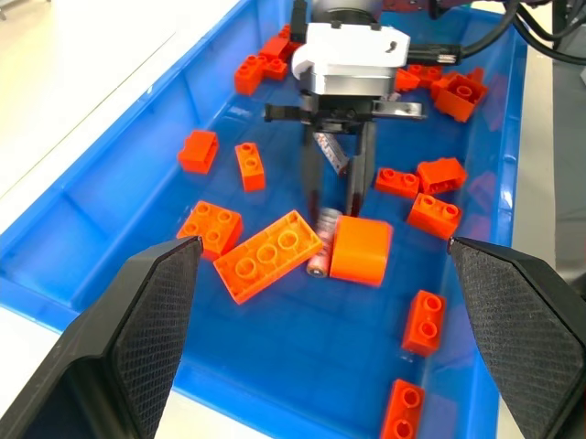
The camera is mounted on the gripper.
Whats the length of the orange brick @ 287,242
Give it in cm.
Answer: about 6.1 cm
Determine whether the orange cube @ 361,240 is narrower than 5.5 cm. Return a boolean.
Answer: true
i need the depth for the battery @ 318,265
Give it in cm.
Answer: about 21.6 cm
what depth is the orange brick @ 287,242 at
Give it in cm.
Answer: about 22.0 cm
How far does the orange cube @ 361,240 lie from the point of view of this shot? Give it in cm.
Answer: about 20.6 cm
